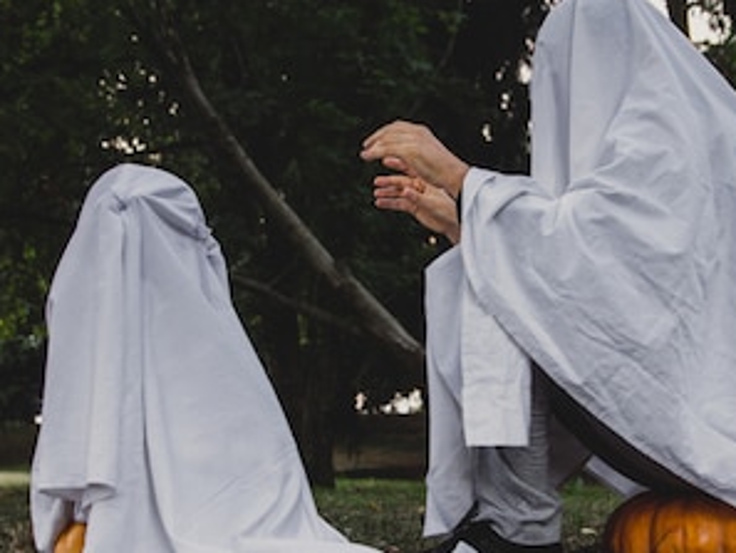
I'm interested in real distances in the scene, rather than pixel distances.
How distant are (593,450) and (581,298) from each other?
0.82 meters

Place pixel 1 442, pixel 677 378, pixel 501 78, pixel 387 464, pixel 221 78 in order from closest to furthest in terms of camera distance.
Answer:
pixel 677 378, pixel 221 78, pixel 501 78, pixel 387 464, pixel 1 442

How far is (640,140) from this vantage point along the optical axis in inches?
146

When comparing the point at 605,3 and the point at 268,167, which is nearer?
the point at 605,3

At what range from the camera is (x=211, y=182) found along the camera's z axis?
12152 mm

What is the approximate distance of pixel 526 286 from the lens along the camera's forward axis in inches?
142

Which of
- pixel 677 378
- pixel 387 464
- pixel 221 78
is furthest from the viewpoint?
pixel 387 464

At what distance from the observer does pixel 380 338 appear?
26.1ft

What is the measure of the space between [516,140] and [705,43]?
3575mm

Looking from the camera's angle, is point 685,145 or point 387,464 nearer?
point 685,145

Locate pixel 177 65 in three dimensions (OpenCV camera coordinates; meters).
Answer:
(-1.41, -1.57, 8.13)

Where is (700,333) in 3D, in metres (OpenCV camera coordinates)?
(1.16, 0.20, 3.63)

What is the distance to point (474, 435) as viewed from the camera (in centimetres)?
348

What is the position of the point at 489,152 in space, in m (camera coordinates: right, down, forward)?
(1.65, -1.67, 14.39)

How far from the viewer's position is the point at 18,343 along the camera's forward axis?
21.5 metres

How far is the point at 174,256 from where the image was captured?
4335 millimetres

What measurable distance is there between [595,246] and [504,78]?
1198cm

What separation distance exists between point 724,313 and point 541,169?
94 cm

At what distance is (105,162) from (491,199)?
7395 mm

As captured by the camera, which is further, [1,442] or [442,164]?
[1,442]

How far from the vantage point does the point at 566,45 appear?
409cm

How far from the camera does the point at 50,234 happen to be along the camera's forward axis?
37.8 ft

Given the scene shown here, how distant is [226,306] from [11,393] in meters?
20.1
